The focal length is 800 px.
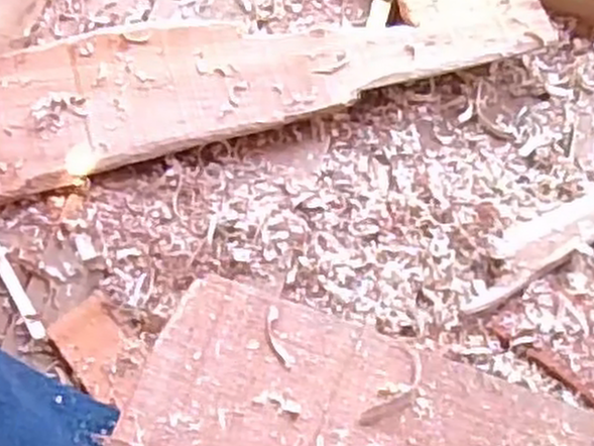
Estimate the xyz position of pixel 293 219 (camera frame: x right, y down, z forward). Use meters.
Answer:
(-0.003, -0.003, 0.604)

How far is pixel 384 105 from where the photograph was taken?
65.4 centimetres

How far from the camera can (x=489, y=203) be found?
2.057 feet

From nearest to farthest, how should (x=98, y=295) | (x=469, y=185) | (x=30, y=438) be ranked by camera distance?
(x=30, y=438) < (x=98, y=295) < (x=469, y=185)

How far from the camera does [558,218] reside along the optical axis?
0.618 m

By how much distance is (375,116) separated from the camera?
2.131ft

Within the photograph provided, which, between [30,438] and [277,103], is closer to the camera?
[30,438]

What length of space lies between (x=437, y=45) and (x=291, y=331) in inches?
13.48

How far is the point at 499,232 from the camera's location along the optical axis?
2.019ft

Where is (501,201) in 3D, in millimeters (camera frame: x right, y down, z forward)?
(157, -18, 629)

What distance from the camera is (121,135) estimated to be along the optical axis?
59.9 cm

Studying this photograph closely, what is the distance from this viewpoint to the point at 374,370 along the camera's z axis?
0.366 m

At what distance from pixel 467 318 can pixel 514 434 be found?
0.229 metres

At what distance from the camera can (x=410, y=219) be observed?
0.618 m

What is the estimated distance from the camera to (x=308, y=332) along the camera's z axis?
1.216 ft

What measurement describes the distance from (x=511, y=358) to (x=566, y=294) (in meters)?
0.064

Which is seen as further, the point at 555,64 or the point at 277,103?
the point at 555,64

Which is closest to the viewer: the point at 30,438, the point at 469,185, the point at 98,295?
the point at 30,438

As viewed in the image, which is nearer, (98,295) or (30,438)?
(30,438)

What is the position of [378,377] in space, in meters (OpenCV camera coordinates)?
(0.036, 0.068, 0.365)

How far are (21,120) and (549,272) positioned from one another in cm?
40.9

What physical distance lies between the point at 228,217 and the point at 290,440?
26.7cm

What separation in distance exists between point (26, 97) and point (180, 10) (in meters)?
0.152
